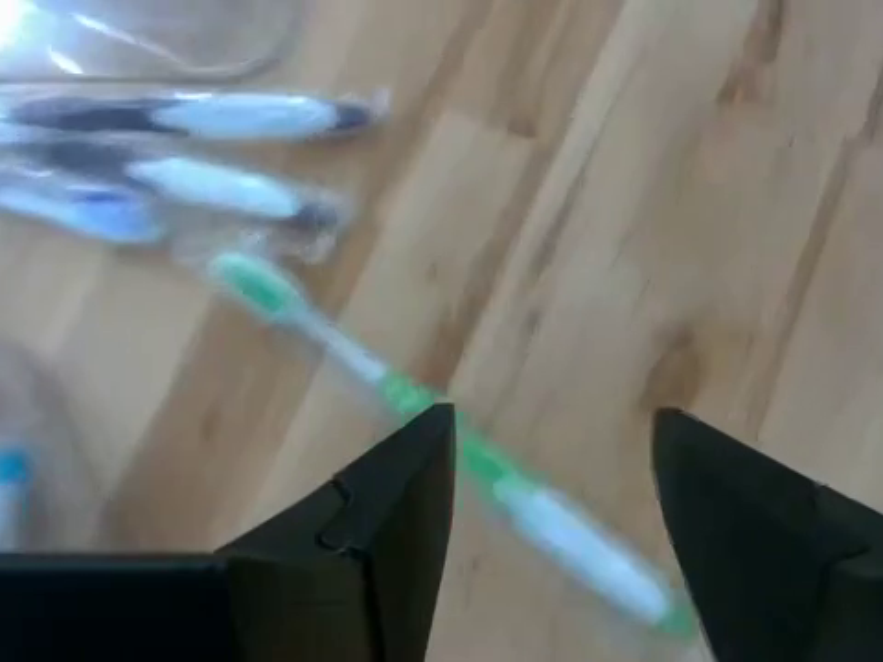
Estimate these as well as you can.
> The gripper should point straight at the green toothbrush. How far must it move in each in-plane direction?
That's 0.7cm to the right and 6.1cm down.
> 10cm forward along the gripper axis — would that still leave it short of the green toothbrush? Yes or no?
no
